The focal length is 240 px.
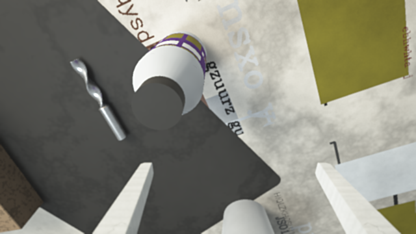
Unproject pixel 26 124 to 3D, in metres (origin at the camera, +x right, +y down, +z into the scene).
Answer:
(-0.219, 0.009, 0.297)

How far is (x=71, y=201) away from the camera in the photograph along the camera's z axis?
13.94 inches

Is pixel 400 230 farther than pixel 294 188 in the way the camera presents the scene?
Yes

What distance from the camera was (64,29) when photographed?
0.805 feet

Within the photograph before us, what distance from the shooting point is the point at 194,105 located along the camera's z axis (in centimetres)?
17.9

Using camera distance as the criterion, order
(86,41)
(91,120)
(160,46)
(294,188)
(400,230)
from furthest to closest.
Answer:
(400,230) > (294,188) > (91,120) > (86,41) > (160,46)

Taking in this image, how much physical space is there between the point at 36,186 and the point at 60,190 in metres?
0.032

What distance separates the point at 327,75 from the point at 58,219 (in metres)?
0.422

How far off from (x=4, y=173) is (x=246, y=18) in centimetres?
34.4

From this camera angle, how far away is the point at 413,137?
0.964 feet

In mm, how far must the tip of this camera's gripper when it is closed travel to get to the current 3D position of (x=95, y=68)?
220

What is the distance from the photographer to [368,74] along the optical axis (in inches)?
10.24

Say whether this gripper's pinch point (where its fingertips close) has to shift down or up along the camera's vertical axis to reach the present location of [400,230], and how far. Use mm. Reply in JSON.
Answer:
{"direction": "down", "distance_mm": 149}

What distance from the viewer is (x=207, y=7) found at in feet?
0.768

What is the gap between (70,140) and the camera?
30.6cm

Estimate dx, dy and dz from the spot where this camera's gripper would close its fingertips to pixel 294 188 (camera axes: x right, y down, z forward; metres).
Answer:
(0.107, 0.076, 0.231)

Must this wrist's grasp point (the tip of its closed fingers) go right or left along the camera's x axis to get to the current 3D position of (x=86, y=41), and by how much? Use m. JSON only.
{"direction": "left", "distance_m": 0.135}

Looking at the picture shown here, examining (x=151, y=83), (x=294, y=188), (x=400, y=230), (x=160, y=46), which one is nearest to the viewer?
(x=151, y=83)

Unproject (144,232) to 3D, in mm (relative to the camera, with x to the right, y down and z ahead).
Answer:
(-100, 179, 381)

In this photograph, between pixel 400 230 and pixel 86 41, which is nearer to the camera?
pixel 86 41

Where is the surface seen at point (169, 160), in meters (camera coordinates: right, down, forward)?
(-0.050, 0.057, 0.317)

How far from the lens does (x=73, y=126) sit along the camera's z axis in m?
0.297

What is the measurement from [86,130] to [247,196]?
0.752 feet

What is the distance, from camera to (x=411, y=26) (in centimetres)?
23.8

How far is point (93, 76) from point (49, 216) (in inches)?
9.73

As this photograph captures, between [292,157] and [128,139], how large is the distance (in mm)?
206
